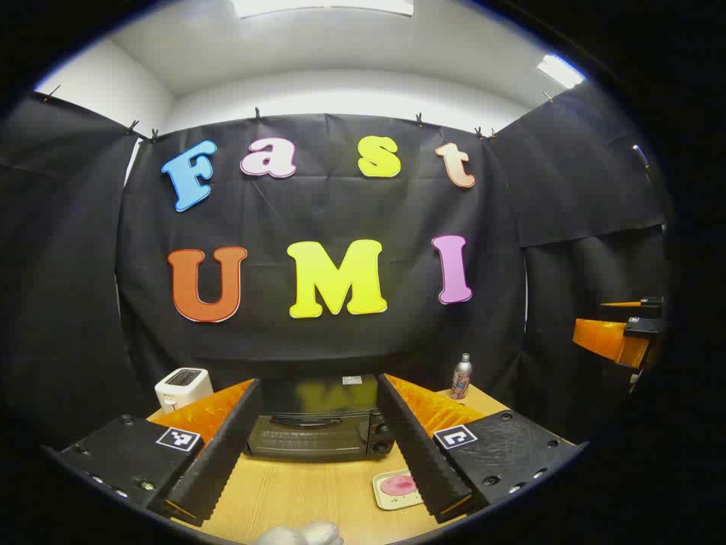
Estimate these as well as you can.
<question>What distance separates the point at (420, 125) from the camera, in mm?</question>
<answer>The point at (420, 125) sits about 955 millimetres away.</answer>
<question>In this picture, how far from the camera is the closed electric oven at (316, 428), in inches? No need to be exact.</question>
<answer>13 inches or so.</answer>
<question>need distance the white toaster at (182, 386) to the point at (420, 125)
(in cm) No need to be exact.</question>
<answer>Around 147 centimetres, point to point.</answer>
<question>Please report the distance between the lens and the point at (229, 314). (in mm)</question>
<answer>Close to 687 millimetres.</answer>
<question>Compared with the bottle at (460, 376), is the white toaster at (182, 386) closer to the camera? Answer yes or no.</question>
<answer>yes</answer>
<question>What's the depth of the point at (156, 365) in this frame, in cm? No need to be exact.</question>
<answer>The point at (156, 365) sits about 58 centimetres away.</answer>
